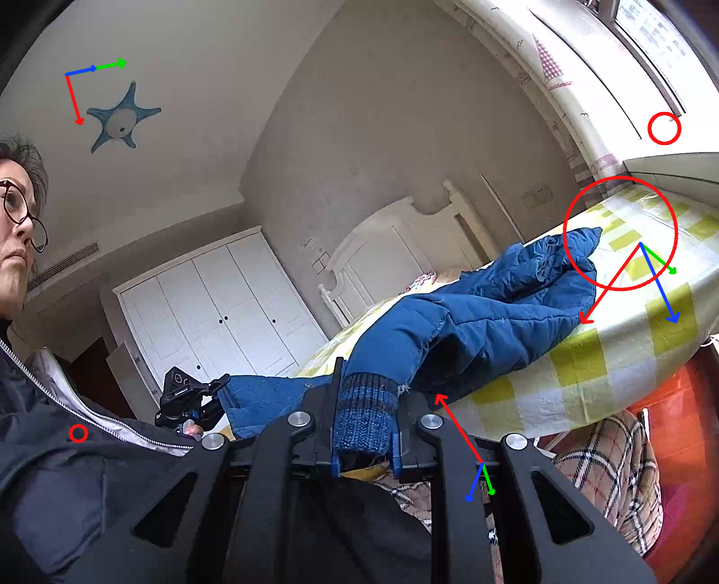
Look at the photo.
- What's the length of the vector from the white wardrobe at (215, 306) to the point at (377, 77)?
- 229 centimeters
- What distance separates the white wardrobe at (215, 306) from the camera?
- I'd estimate 233 centimeters.
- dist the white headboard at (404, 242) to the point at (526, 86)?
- Just about 123 centimeters.
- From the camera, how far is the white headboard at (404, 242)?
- It's about 178 centimeters away.
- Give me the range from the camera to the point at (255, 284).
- That's 264 centimeters.
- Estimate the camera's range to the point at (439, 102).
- Its depth is about 124 centimeters.
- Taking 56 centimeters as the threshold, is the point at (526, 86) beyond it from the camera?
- Yes.
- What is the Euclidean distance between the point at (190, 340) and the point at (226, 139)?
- The distance is about 187 centimeters.
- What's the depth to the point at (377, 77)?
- Around 136 centimeters.
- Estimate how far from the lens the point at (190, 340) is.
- Its depth is about 208 centimeters.
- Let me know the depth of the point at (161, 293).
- It's about 205 centimeters away.
